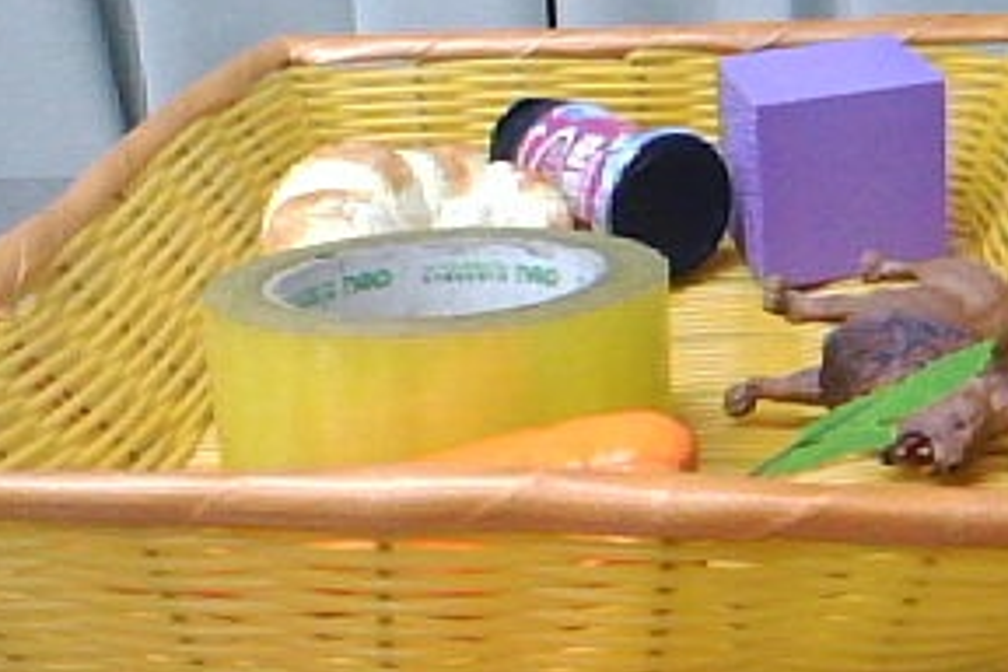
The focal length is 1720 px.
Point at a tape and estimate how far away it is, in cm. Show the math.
Location: (439, 344)
Endpoints: (209, 362), (666, 327)
Apparent span = √((666 − 209)² + (362 − 327)²) = 458 px
Physical span ≈ 10.2 cm
Distance = focal length × physical span / apparent span = 1720 × 10.2 / 458 = 38.3 cm
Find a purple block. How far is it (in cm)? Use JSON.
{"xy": [831, 159], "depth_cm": 51.8}
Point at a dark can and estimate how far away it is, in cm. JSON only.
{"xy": [610, 176], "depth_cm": 52.5}
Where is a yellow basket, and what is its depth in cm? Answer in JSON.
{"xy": [526, 603], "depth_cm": 28.4}
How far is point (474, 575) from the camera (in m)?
0.278
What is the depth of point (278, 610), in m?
0.290
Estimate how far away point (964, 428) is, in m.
0.393
